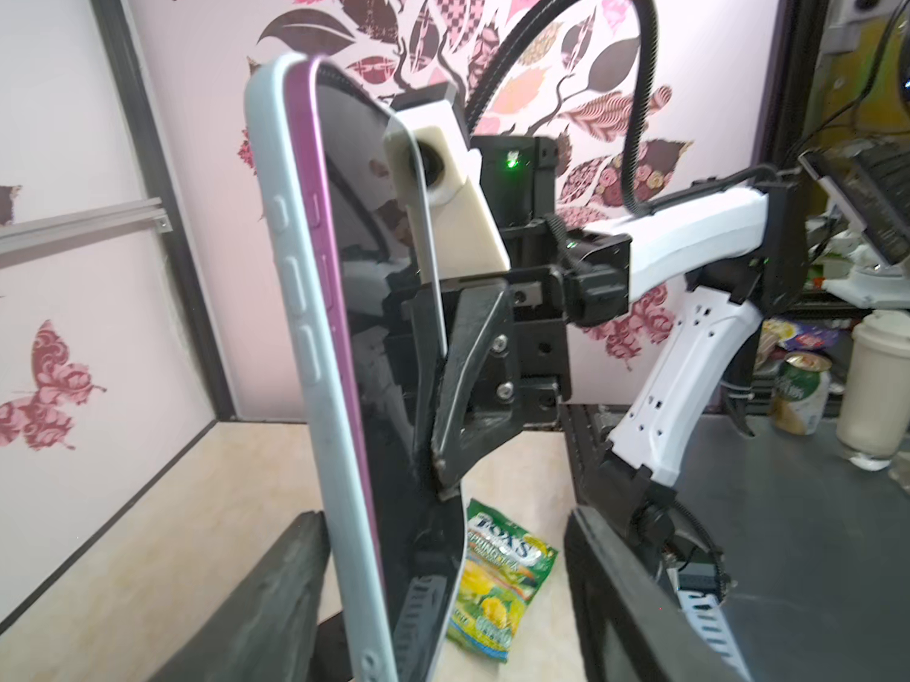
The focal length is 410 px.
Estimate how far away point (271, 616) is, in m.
0.062
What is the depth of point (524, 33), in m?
0.180
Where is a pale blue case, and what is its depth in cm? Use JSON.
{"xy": [345, 509], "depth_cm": 8.1}
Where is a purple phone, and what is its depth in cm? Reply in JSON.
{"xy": [353, 182], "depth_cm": 9.2}
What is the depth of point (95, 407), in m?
0.670
